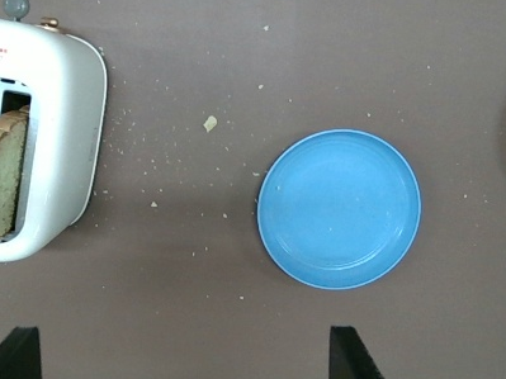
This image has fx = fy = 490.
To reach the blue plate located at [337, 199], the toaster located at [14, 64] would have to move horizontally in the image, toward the right.
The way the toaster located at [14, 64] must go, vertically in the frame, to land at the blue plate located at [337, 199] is down.
